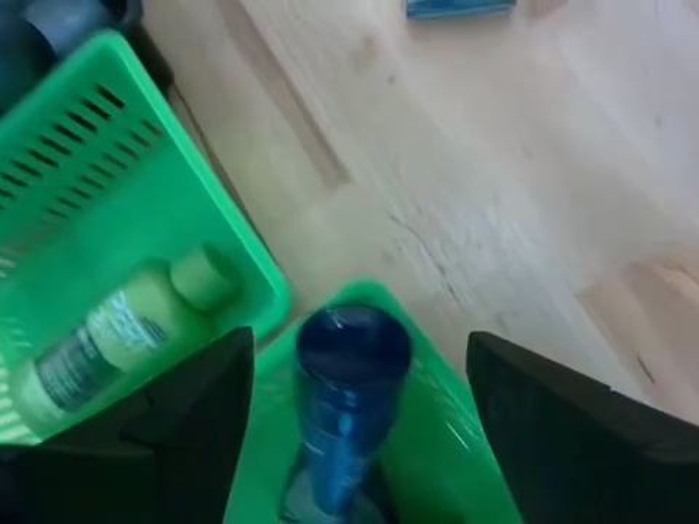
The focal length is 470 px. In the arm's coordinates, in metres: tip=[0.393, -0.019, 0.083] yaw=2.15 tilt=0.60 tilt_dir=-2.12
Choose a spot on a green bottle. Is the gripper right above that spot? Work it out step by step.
Green bottle: pixel (147, 326)
Going straight down, the gripper lands at: (365, 348)
Offset right in the picture ≈ -0.086 m
Offset up in the picture ≈ 0.009 m
Picture right, in the arm's axes = (cos(yaw), sin(yaw)) = (cos(2.15), sin(2.15)) = (-0.547, 0.837)
Picture up, in the arm's axes = (-sin(yaw), cos(yaw)) = (-0.837, -0.547)
Move = offset right × picture right + offset up × picture up = -0.086 × (-0.547, 0.837) + 0.009 × (-0.837, -0.547) = (0.040, -0.077) m
Target = tip + move = (0.393, -0.019) + (0.040, -0.077) = (0.433, -0.096) m
Length of the move = √(0.040² + (-0.077)²) = 0.087 m
Lined up (within 0.02 m)? 0.087 ≥ 0.02, so no
